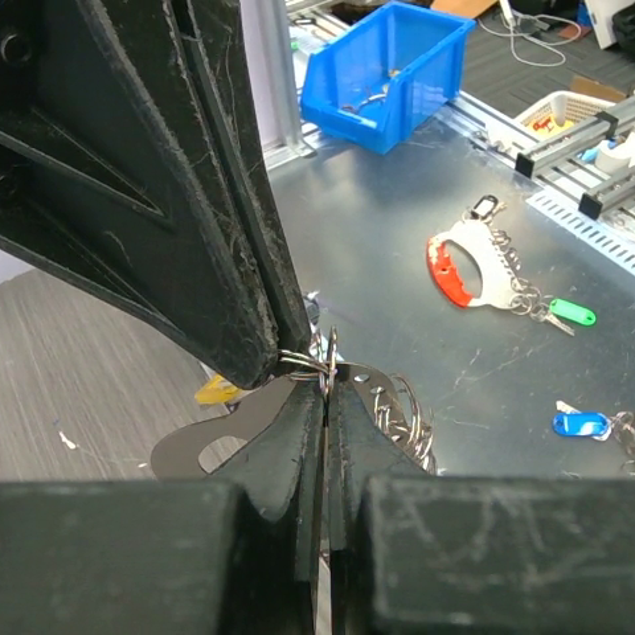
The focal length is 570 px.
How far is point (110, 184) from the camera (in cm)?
11.2
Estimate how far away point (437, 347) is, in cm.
60.9
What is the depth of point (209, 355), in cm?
12.0
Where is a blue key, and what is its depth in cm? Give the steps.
Position in the image: (576, 423)
Edge pixels: (553, 425), (610, 425)
Apparent size = 610 - 553 = 57 px
Real size ≈ 5.2 cm
Depth = focal length · real size / apparent size = 570 · 5.2 / 57 = 52.0 cm
